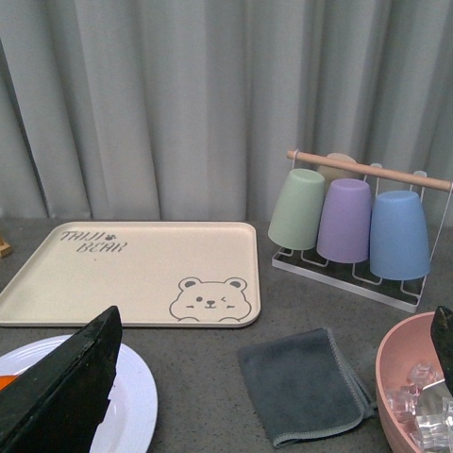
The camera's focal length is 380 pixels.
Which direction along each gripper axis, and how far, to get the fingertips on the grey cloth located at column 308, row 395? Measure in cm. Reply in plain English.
Measured from the fingertips in gripper coordinates, the grey cloth located at column 308, row 395 lies 6.7 centimetres right, 29.1 centimetres down and 18.9 centimetres forward.

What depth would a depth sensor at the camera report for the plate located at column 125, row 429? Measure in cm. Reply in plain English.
The picture puts the plate located at column 125, row 429 at a depth of 35.9 centimetres.

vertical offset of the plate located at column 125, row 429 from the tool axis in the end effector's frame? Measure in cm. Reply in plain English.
The TCP, moving up or down in the gripper frame to center on the plate located at column 125, row 429, needs to go 27.5 centimetres down.

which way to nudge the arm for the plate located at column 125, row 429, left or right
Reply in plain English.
Aligning the TCP with the plate located at column 125, row 429 requires a shift to the left.

